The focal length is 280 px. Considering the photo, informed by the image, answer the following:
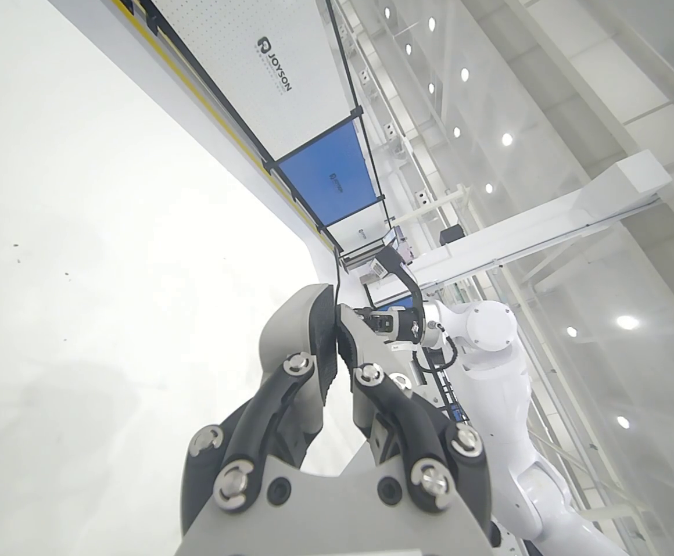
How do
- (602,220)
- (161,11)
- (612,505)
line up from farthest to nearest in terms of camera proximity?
(612,505) → (602,220) → (161,11)

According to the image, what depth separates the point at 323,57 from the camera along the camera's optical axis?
1.98m

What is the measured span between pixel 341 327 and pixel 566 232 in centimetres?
355.3

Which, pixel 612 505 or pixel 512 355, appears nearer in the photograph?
pixel 512 355

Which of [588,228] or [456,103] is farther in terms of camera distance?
[456,103]

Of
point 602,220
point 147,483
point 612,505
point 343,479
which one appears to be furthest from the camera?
point 612,505

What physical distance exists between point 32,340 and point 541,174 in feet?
14.40

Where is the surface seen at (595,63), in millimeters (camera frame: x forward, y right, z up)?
(2609, 2466, 2059)

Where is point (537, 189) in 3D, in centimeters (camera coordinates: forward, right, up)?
(345.6, 253.8, 111.3)

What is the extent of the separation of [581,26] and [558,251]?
2343 millimetres

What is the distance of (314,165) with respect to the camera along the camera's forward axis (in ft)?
8.58

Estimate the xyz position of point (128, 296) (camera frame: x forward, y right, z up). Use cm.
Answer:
(22.4, -18.2, -1.6)

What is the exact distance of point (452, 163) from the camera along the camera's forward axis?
15.629 feet

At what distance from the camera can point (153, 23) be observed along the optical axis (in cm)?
167.4

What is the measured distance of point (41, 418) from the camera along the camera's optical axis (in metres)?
0.14

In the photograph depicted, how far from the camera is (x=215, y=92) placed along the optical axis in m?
2.05

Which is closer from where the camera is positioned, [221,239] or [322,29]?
[221,239]

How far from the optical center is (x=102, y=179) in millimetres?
253

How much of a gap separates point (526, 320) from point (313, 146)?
13.549 feet

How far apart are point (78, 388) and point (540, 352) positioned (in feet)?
17.31

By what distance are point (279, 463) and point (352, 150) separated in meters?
2.75

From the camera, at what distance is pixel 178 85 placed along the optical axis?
1762 mm

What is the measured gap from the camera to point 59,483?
5.08 inches
